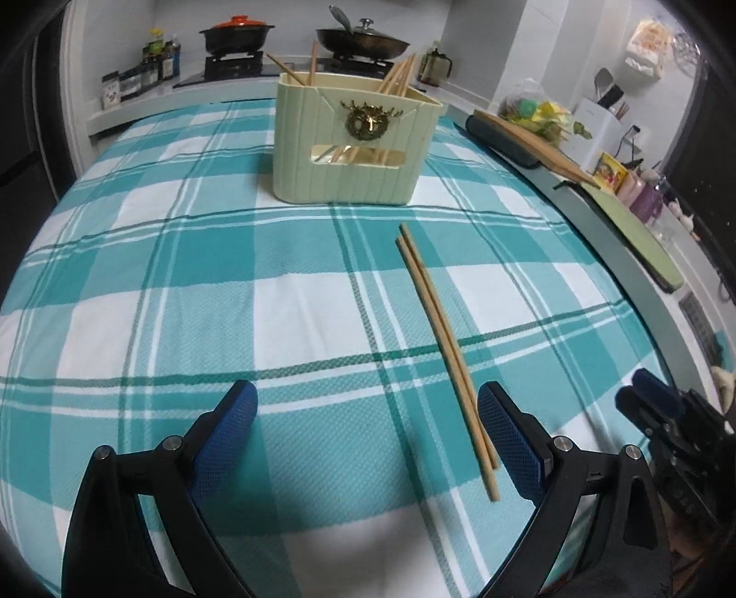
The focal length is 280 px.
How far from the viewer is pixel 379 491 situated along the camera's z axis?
5.12 inches

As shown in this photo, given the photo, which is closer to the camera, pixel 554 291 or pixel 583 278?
pixel 554 291

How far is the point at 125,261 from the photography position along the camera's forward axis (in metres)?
0.19

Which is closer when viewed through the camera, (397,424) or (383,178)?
(397,424)

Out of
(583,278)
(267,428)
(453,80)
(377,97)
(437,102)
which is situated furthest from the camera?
(453,80)

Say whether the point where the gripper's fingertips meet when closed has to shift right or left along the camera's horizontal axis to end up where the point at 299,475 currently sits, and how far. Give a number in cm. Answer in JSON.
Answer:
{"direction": "left", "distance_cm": 3.5}

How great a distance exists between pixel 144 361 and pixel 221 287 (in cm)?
8.1

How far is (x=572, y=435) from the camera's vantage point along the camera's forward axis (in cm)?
16.6

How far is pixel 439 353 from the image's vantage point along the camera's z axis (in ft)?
0.64

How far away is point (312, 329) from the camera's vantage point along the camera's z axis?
18.7 cm

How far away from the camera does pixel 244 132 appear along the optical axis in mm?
383

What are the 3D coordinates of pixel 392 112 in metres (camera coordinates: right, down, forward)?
(0.024, -0.173, 0.213)

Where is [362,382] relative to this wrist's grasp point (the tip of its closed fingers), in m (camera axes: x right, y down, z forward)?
(-0.002, 0.013, 0.039)

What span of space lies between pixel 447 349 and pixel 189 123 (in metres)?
0.61

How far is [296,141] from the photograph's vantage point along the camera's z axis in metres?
0.22

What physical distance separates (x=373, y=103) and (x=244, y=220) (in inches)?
6.28

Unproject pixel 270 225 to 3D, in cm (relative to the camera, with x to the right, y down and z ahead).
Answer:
(-8.8, -7.4, 24.5)

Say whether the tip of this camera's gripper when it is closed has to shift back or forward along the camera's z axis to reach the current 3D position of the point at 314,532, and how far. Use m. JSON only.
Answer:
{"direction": "back", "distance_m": 0.021}

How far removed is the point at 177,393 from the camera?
0.455 ft

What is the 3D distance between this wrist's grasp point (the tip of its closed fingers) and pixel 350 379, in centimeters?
4.2

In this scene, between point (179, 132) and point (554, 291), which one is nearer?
point (554, 291)

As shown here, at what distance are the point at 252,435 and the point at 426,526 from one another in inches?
4.34

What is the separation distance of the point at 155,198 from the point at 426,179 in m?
0.35

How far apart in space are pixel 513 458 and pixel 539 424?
0.01 meters

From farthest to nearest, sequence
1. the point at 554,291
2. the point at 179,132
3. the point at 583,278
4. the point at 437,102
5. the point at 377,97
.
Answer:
the point at 179,132, the point at 583,278, the point at 554,291, the point at 437,102, the point at 377,97

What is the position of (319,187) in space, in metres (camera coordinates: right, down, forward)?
(-0.046, -0.116, 0.264)

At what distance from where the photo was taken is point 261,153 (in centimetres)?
33.7
